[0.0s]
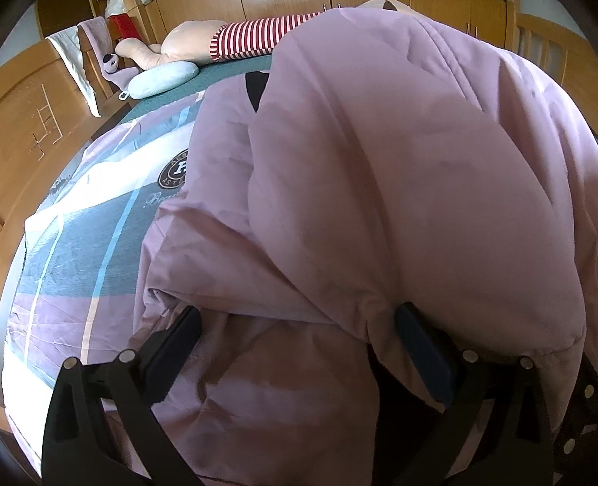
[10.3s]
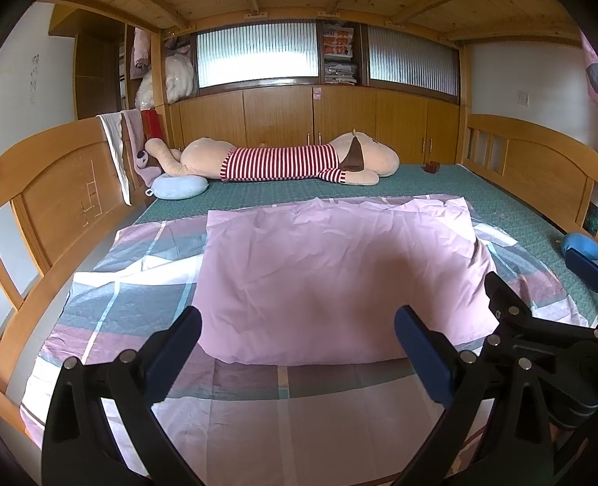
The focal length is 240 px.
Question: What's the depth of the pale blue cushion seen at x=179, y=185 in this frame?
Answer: 86.7cm, roughly.

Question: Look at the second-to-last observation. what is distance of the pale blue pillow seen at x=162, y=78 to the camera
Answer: Close to 50.9cm.

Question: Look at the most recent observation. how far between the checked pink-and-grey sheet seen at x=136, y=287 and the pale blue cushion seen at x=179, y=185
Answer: Around 54.5cm.

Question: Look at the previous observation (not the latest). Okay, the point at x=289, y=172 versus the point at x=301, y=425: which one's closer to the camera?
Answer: The point at x=301, y=425 is closer to the camera.

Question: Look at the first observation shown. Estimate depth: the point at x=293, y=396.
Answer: It's about 8.1cm away.

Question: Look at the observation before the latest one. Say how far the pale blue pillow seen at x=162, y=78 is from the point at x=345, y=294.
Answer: It's about 80.3cm.

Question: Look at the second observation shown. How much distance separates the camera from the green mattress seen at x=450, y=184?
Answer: 99.0cm, roughly.

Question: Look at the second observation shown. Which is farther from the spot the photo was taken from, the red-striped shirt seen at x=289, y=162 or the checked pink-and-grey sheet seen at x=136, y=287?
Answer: My answer is the red-striped shirt.

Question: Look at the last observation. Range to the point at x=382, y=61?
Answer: 102.2cm.

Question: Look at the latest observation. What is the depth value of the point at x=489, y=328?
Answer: About 27.0cm from the camera.

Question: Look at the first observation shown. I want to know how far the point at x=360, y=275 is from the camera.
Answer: It's roughly 9.8cm from the lens.

